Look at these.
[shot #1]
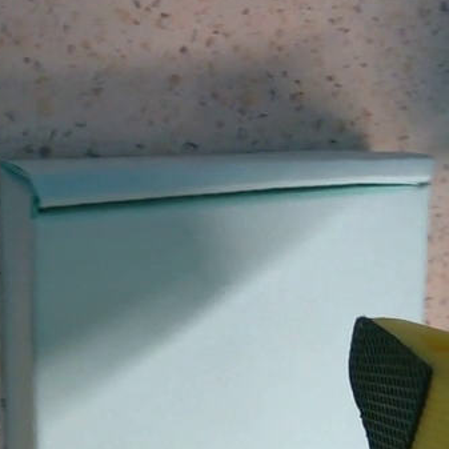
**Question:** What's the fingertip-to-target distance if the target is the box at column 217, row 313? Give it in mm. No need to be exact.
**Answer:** ~21mm

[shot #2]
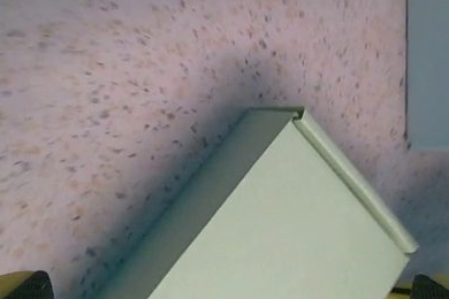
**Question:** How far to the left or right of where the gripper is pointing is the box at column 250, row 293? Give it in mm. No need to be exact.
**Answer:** Right by 7mm

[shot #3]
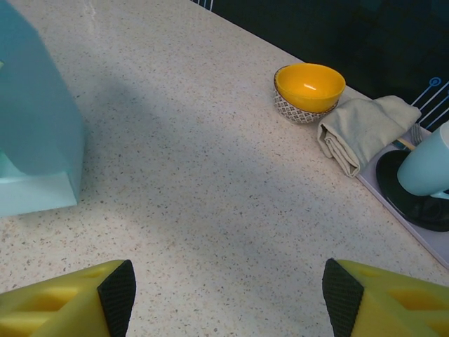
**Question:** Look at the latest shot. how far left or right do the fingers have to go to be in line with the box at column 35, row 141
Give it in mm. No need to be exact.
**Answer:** Left by 166mm

